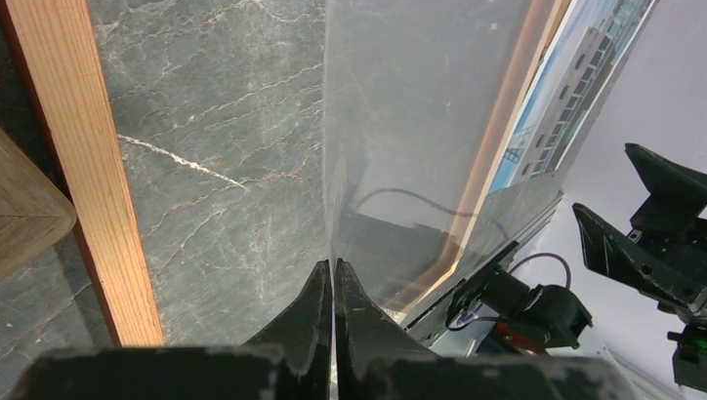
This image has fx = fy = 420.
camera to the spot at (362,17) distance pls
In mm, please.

About 201 mm.

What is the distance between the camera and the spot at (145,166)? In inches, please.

About 6.1 in.

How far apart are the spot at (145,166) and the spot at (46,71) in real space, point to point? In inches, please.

About 2.2 in.

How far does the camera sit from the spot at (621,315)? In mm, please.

About 875 mm.

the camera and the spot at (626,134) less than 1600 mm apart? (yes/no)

Yes.

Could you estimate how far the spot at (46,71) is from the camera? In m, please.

About 0.102 m.

